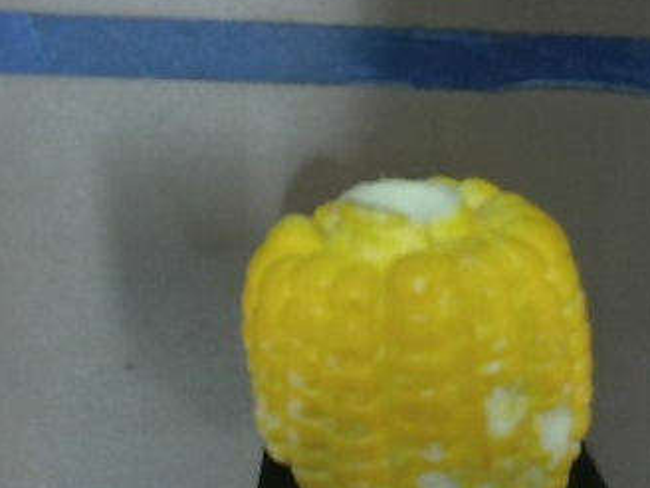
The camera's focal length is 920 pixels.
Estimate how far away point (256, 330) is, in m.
0.139
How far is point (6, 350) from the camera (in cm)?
18.4
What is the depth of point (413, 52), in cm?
17.0
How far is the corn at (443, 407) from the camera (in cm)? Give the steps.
Actual span: about 5.0 cm
Endpoints: (256, 407), (589, 407)
Apparent span = 589 - 256 = 333 px
Distance = focal length * actual span / apparent span = 920 * 5.0 / 333 = 13.8 cm
